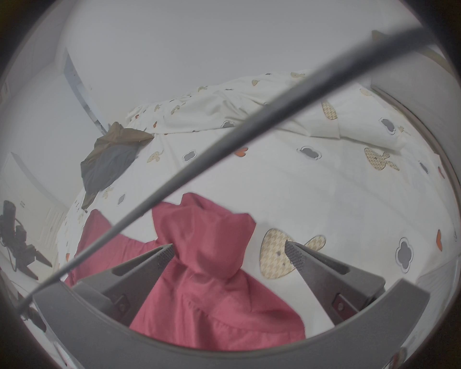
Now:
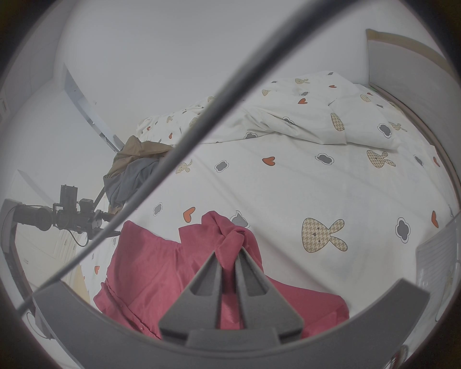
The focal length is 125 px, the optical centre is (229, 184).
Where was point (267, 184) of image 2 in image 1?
[230, 178]
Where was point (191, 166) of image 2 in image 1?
[162, 155]
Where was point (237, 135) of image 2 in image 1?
[214, 123]
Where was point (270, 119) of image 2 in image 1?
[250, 105]
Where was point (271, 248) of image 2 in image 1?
hidden
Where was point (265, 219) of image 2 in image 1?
hidden
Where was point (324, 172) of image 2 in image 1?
[307, 168]
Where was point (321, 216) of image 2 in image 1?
[294, 228]
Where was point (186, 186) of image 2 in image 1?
[151, 176]
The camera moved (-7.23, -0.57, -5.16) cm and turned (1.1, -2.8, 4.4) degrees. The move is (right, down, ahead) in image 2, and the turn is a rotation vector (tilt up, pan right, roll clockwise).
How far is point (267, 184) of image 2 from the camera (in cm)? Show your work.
Same point in image 1: (230, 178)
Lens distortion: small
Corrected for the turn = (230, 178) rotated by (-1.1, 2.8, -4.4) degrees = (236, 180)
Disparity in x = 236 − 267 = -31 px
Pixels from centre = 236 − 229 = 7 px
Depth = (focal length × move right − pixels from centre × move ahead) / disparity = (125 × (-7.23) − 7 × (-5.16)) / (-31) = (-903.75 − (-36.12)) / (-31) = -867.63 / (-31) = 28.0 cm
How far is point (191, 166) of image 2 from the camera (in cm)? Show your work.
Same point in image 1: (162, 155)
Lens distortion: too large to triangulate
Depth by eye ≈ 44.0 cm
